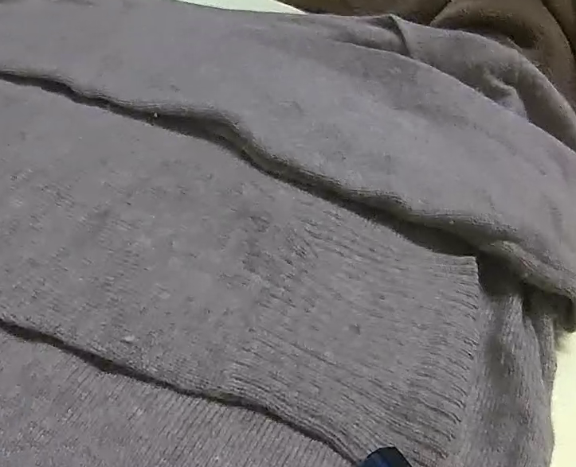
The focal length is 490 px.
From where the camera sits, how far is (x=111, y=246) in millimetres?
143

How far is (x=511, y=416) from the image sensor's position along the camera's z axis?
0.127m

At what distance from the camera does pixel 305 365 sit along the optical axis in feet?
0.417

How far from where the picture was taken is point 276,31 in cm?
27.2

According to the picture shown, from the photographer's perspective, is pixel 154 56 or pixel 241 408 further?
pixel 154 56

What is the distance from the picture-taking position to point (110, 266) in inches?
5.40

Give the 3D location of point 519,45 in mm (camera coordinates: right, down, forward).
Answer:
(143, -113, 255)

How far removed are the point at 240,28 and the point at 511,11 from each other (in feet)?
0.544

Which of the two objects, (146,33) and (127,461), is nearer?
(127,461)

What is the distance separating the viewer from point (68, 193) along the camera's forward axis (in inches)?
6.15

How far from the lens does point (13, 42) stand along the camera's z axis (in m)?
0.238

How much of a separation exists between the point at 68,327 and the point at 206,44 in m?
0.188

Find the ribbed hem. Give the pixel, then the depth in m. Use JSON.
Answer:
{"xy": [429, 386], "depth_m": 0.130}

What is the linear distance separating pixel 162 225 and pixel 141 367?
0.175 ft

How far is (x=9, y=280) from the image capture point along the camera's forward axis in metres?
0.125

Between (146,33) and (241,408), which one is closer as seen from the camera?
(241,408)

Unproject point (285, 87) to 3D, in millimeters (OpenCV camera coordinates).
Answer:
(1, -69, 228)

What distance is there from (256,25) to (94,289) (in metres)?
0.213
